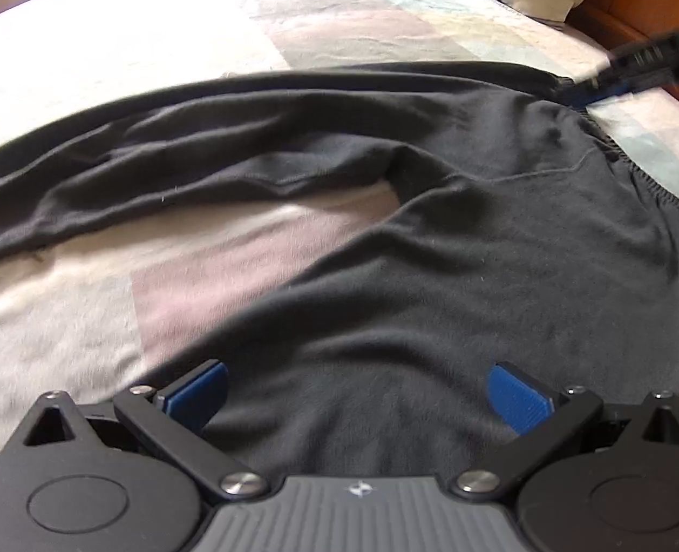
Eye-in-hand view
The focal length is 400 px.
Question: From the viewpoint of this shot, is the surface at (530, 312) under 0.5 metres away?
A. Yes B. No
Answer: A

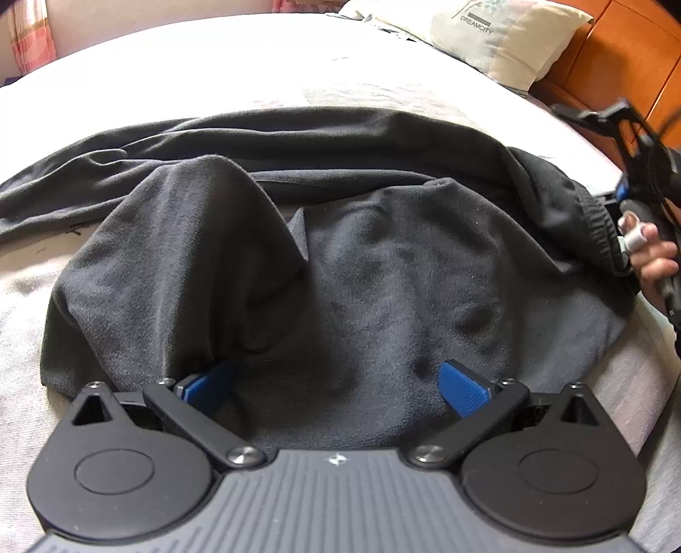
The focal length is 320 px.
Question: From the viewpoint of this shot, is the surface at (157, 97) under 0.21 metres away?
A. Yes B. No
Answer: B

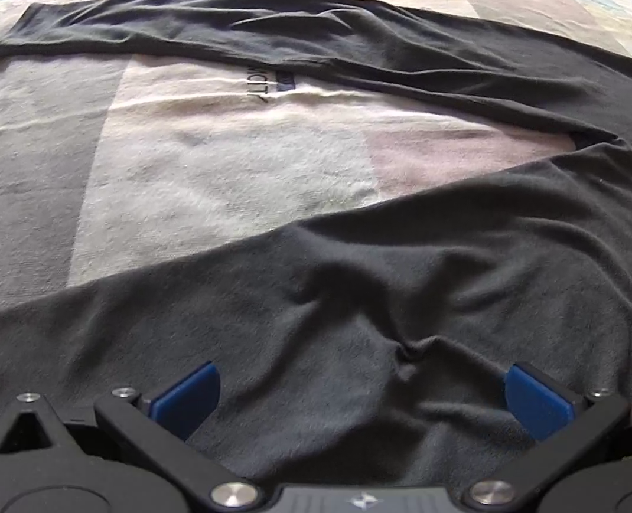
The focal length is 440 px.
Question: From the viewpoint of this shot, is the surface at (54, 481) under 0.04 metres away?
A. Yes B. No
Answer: B

